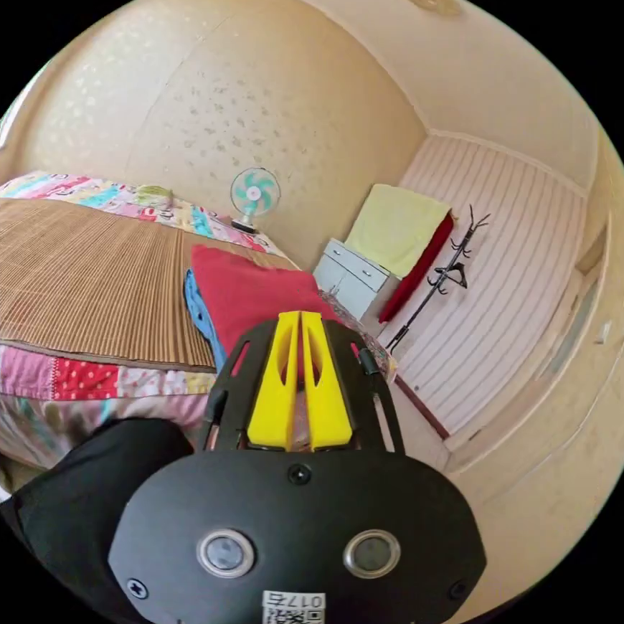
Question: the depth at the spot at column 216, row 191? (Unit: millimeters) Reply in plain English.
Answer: From the lens, the spot at column 216, row 191 is about 1563 mm away.

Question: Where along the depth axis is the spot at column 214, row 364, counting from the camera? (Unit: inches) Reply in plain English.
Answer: The distance from the camera to the spot at column 214, row 364 is 14.6 in.

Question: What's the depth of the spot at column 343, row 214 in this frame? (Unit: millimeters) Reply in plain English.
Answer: The camera is separated from the spot at column 343, row 214 by 2405 mm.

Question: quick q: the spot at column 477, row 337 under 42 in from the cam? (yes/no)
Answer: No

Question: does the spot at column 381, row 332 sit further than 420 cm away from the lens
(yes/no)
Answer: No

